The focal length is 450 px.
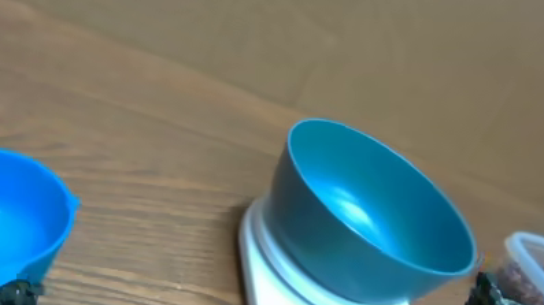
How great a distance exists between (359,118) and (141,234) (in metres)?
0.49

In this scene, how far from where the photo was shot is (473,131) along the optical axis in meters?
0.81

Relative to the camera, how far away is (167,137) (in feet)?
1.47

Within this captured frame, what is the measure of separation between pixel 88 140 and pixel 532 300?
0.46m

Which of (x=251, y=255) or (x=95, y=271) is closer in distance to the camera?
(x=95, y=271)

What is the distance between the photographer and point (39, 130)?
0.36 m

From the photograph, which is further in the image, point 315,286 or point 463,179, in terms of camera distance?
point 463,179

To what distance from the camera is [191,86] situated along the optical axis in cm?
56.5

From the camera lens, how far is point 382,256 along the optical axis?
0.907 ft

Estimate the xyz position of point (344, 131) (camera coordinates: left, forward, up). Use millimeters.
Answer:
(-65, 406, 19)

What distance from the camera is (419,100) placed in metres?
0.74

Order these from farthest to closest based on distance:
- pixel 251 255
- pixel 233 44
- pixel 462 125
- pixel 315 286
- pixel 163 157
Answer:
pixel 462 125 > pixel 233 44 > pixel 163 157 > pixel 251 255 > pixel 315 286

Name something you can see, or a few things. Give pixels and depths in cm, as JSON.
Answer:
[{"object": "empty bright blue bowl", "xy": [376, 216], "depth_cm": 42.5}]

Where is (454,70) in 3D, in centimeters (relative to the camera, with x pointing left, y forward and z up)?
(-29.4, 72.4, 13.3)

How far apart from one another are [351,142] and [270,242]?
0.13 meters

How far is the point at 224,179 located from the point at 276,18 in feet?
0.92

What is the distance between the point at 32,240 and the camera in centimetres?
26.3

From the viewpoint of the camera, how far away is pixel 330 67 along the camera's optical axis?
674 mm
